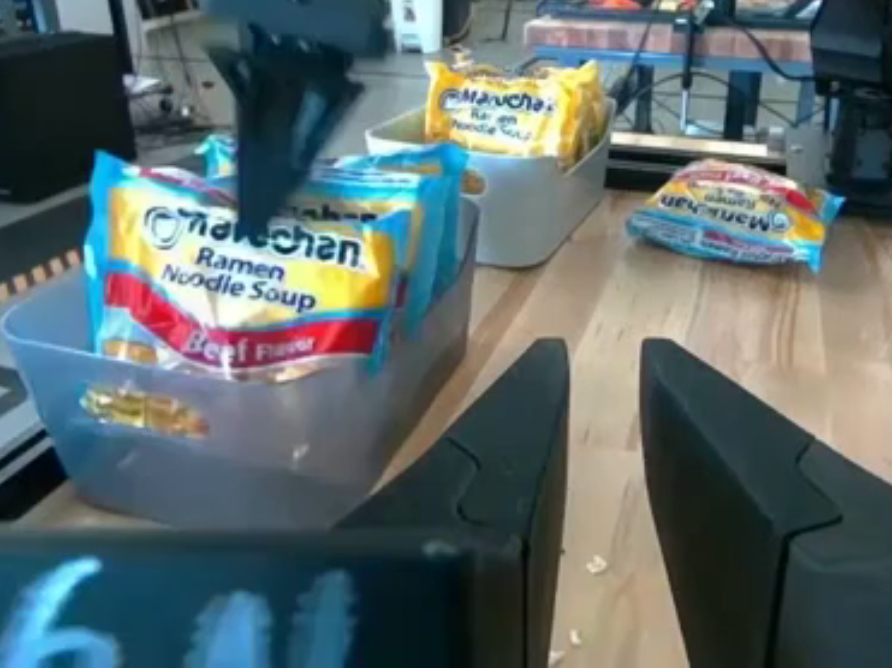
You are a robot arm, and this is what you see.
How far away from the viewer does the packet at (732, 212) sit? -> Around 0.541m.
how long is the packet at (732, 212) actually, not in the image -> 0.120m, roughly.
